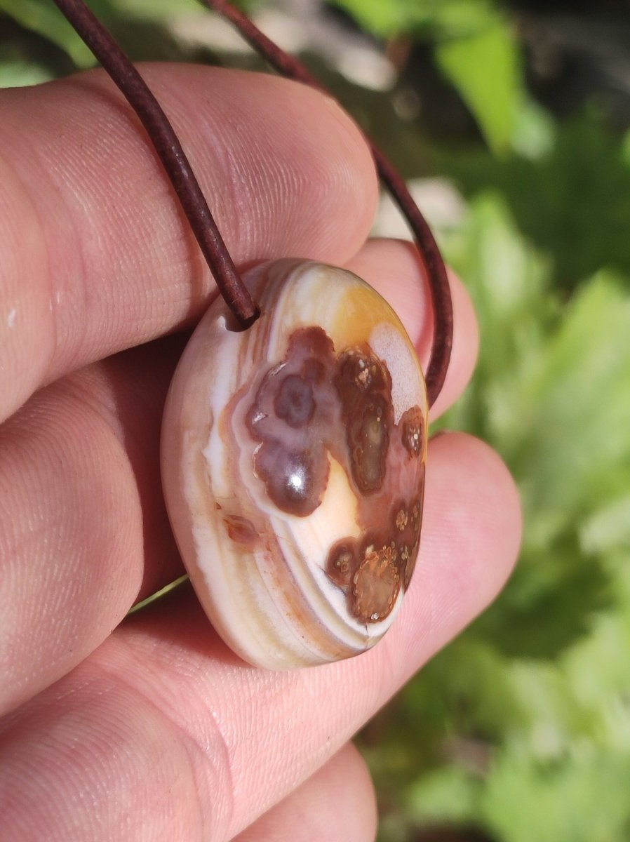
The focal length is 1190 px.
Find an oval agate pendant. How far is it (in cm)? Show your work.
Position in the image: (297, 466)
Edge pixels: (290, 668), (303, 264)
Size in pixels = sqrt((303 - 290)**2 + (668 - 264)**2) = 404 px
Real size ~ 3.4 cm
Depth = focal length * real size / size in pixels = 1190 * 3.4 / 404 = 10.0 cm
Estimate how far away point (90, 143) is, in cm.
10.1
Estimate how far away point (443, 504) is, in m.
0.128
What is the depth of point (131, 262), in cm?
10.2
